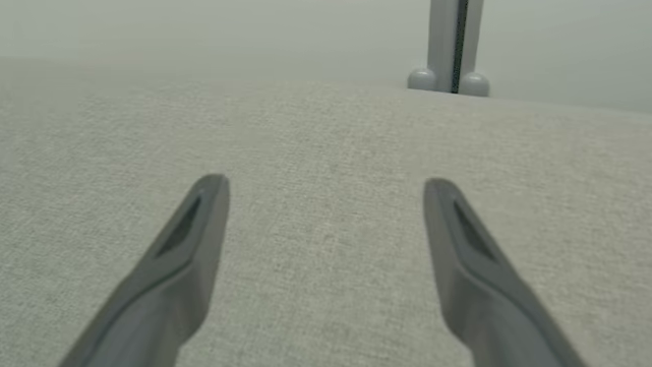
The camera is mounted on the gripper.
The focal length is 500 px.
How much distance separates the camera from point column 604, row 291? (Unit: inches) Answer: 9 in
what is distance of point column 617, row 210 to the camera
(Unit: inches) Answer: 10 in
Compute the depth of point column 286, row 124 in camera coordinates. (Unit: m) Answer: 0.36 m
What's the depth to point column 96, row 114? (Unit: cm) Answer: 39 cm
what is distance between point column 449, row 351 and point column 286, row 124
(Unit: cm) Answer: 21 cm
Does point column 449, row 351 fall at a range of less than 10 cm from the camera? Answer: no
